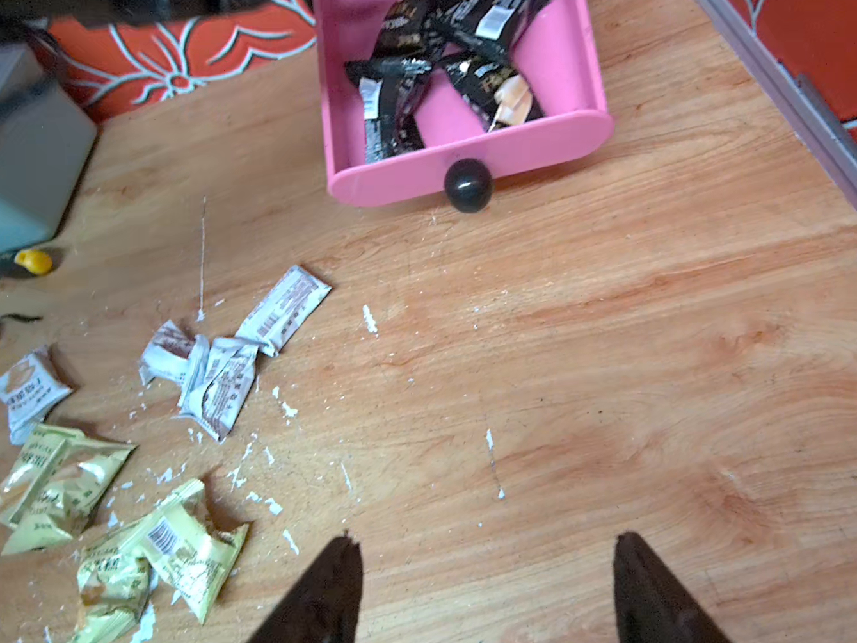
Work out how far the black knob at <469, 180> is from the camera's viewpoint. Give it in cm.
25.2
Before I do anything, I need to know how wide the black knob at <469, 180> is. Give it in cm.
2.8
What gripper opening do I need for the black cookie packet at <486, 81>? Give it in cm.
3.5
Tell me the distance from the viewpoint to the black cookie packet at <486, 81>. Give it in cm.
26.1
